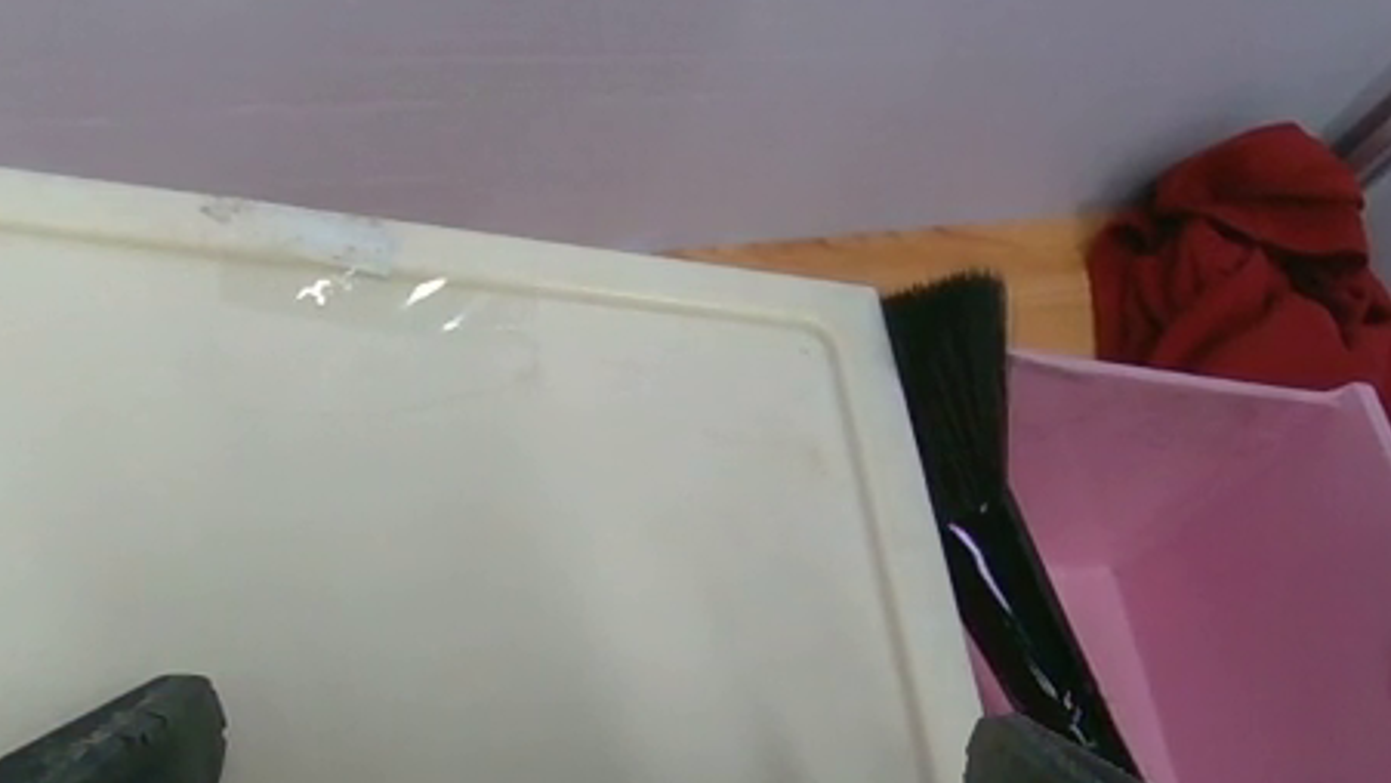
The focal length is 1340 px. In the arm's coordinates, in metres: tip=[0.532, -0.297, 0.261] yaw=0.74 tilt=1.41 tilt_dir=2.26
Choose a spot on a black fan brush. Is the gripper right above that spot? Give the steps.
Black fan brush: at (942, 319)
Going straight down, the gripper lands at: (552, 768)
Offset right in the image ≈ 0.063 m
Offset up in the image ≈ 0.085 m
Image right, in the arm's axes = (cos(yaw), sin(yaw)) = (cos(0.74), sin(0.74)) = (0.738, 0.674)
Image up, in the arm's axes = (-sin(yaw), cos(yaw)) = (-0.674, 0.738)
Move = offset right * image right + offset up * image up = 0.063 * (0.738, 0.674) + 0.085 * (-0.674, 0.738) = (-0.011, 0.105) m
Goal = tip + move = (0.532, -0.297) + (-0.011, 0.105) = (0.521, -0.192) m
Distance to move = sqrt((-0.011)^2 + 0.105^2) = 0.106 m
Lined up (within 0.02 m)? 0.106 >= 0.02, so no
